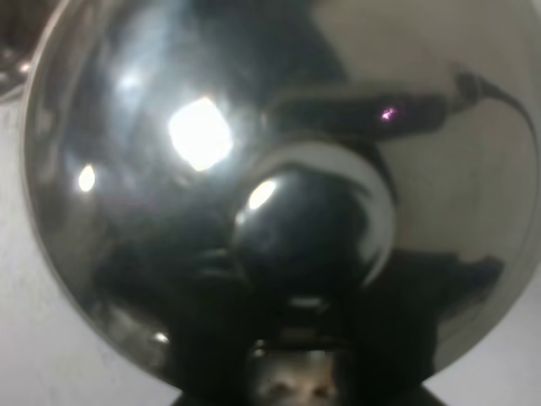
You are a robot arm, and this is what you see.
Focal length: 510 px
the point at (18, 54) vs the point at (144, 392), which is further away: the point at (144, 392)
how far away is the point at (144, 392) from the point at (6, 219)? about 10.7 cm
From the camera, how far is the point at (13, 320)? about 24.7 cm
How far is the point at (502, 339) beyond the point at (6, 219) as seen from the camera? about 3.9 cm
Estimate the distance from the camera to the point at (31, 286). about 24.5 cm
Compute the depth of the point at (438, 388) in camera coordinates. about 27.8 cm
